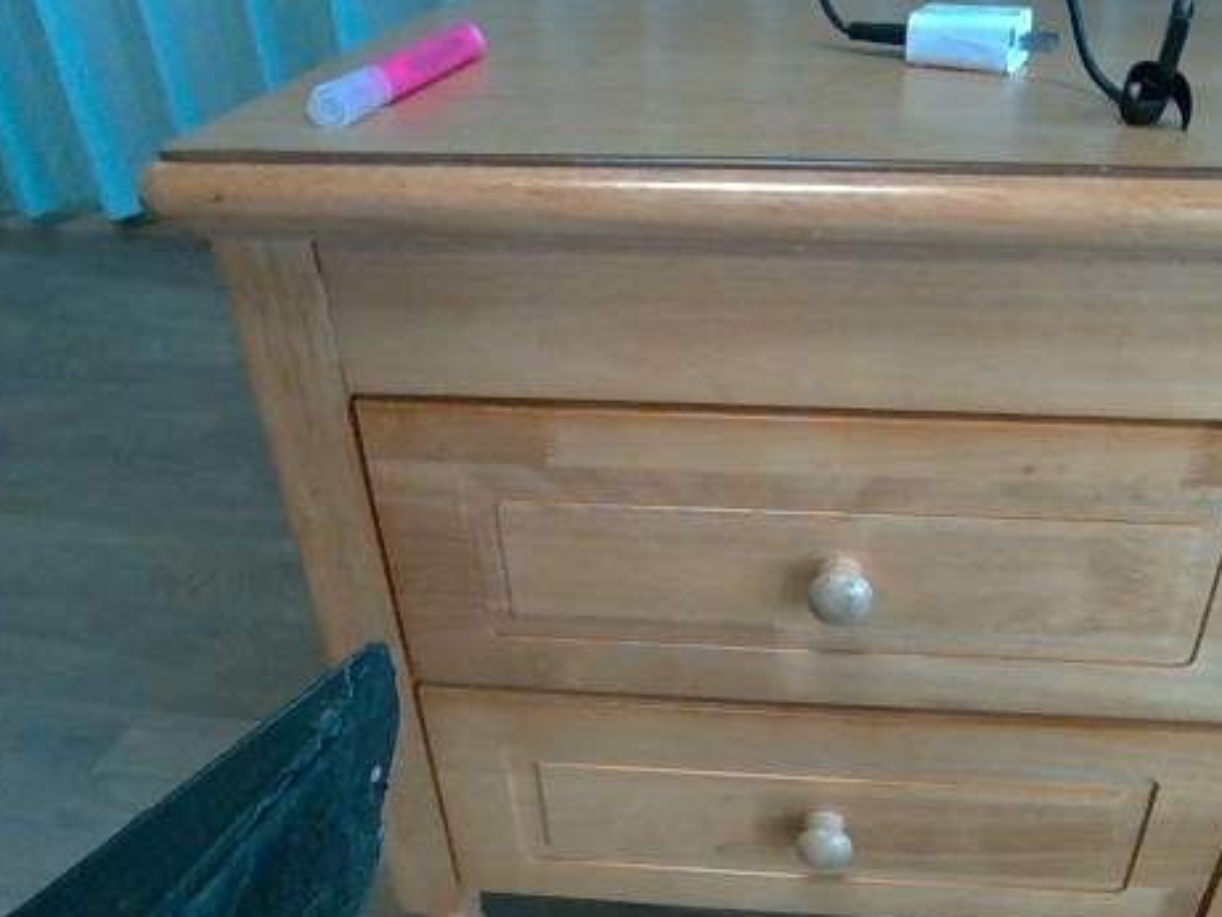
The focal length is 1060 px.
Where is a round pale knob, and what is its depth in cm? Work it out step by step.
Location: (844, 592)
Edge pixels: (841, 557), (841, 624)
Span in the image = 624 - 557 = 67 px
Actual span ≈ 2.5 cm
Depth = focal length * actual span / span in the image = 1060 * 2.5 / 67 = 39.6 cm
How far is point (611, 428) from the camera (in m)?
0.385
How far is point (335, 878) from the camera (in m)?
0.085
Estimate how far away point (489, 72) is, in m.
0.436
